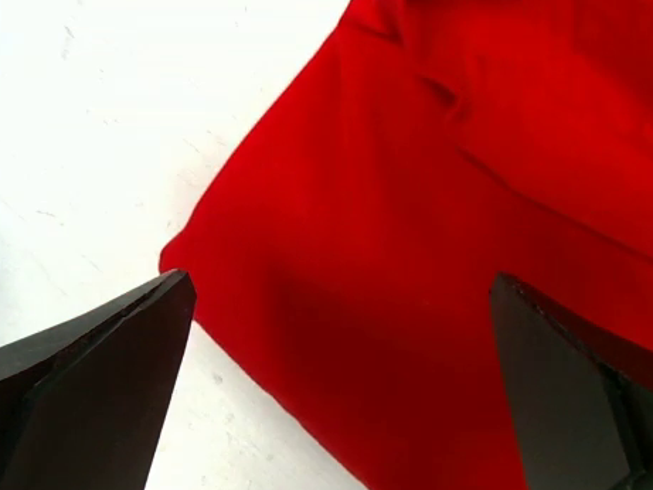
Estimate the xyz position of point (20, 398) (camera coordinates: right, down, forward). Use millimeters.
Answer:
(-41, 21, 78)

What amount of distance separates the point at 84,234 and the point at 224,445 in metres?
0.115

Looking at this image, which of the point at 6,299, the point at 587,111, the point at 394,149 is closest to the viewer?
the point at 587,111

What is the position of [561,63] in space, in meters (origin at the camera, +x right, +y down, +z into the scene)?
(0.079, -0.061, 0.178)

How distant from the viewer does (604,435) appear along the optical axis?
79 mm

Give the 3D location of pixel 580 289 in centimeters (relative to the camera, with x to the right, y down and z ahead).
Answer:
(8.6, 1.5, 18.3)

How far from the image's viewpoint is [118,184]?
25.0 centimetres

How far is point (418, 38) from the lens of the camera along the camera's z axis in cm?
18.4

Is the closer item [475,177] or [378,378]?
[475,177]

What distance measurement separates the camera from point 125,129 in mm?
245

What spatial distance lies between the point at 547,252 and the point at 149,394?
131mm

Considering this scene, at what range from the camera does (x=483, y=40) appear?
18.4cm

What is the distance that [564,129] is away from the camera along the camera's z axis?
6.98 inches

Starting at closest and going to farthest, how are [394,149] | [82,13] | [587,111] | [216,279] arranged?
[587,111] < [394,149] < [216,279] < [82,13]

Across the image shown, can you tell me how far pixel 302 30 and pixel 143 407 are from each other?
151mm

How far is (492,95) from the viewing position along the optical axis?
0.183 meters

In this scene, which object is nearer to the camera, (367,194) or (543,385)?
(543,385)

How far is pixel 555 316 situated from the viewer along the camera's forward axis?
4.19 inches

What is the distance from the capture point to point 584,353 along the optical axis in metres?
0.088

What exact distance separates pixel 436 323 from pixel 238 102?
0.117 meters

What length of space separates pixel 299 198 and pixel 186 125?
0.064 metres

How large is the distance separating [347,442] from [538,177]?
0.402ft

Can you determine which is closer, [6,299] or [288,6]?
[288,6]
